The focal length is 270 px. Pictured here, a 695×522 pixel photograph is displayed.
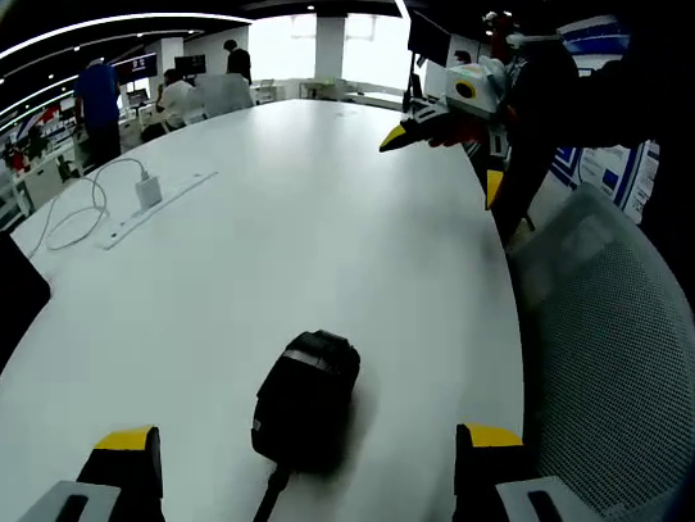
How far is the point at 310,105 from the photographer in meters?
1.406

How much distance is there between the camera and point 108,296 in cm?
23.5

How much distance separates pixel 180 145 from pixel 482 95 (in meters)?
0.855

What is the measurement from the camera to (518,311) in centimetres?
33.4

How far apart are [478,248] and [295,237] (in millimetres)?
280

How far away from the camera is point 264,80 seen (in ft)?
14.166

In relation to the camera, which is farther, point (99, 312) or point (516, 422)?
point (99, 312)

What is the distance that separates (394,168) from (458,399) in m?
0.535

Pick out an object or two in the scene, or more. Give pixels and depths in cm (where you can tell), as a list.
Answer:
- case (307, 399): 11.9 cm
- mesh chair (605, 344)

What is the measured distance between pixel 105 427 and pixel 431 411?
287mm

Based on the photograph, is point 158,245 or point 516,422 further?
point 158,245

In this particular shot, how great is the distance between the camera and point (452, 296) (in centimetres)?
30.4

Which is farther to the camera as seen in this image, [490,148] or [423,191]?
[423,191]

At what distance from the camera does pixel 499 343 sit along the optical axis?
0.260 metres

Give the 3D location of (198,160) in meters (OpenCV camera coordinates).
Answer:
(-0.365, -0.265, 0.582)

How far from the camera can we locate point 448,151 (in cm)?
87.3

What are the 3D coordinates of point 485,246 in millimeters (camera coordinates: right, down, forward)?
(225, -29, 405)

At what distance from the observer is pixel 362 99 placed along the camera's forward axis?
2954 millimetres
